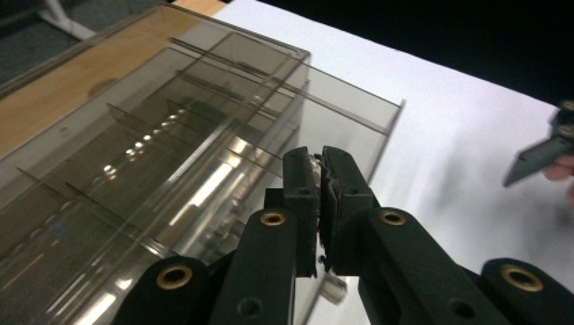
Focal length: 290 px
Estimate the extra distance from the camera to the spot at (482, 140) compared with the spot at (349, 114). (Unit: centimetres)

10.2 cm.

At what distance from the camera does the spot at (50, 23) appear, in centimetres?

136.9 cm.

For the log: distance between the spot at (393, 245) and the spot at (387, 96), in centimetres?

30.7 cm.

